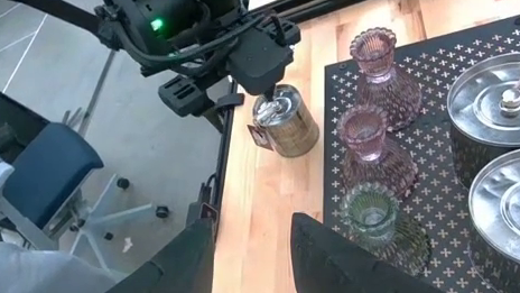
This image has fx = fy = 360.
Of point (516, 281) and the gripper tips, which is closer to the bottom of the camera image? point (516, 281)
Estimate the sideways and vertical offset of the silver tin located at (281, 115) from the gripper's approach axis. right by 7.3 cm, down by 5.0 cm
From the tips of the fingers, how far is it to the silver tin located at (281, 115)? 39.7 cm
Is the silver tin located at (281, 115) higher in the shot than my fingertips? yes
